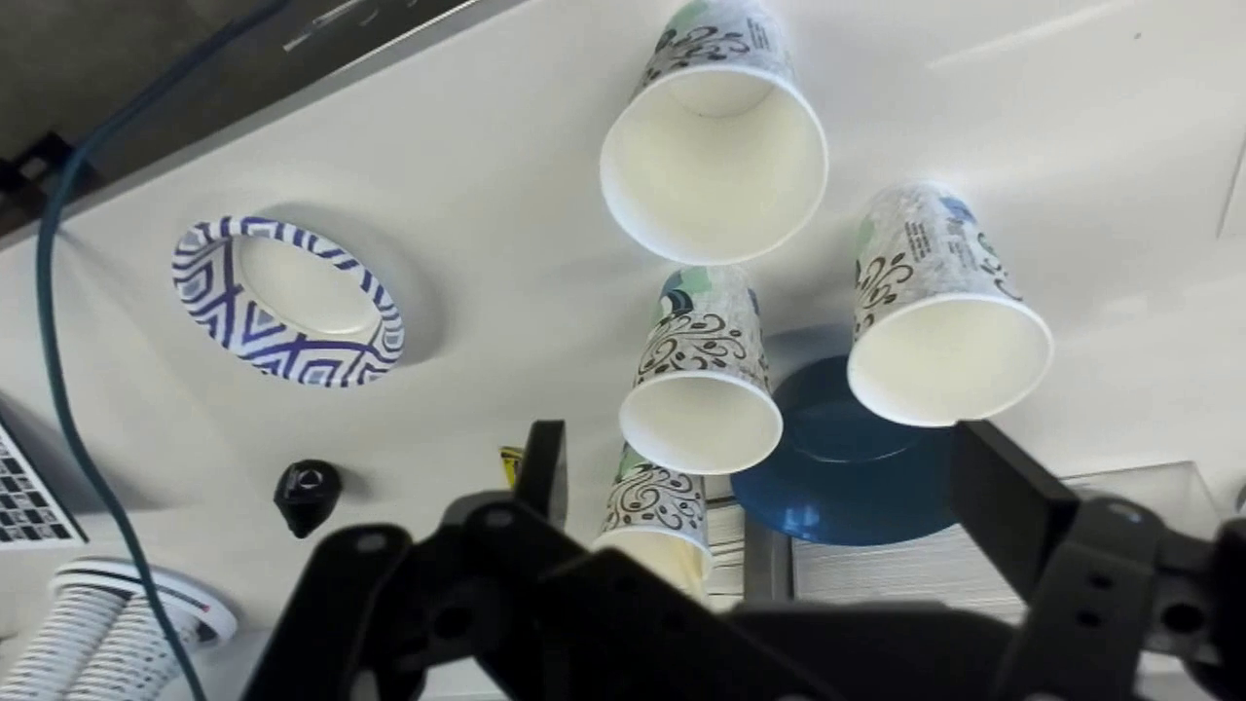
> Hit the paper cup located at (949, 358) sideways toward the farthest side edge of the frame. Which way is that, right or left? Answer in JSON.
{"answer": "left"}
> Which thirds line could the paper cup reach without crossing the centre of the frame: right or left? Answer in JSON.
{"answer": "right"}
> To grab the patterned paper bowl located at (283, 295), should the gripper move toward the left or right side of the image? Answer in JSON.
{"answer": "left"}
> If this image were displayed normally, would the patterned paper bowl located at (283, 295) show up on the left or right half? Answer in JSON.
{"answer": "left"}
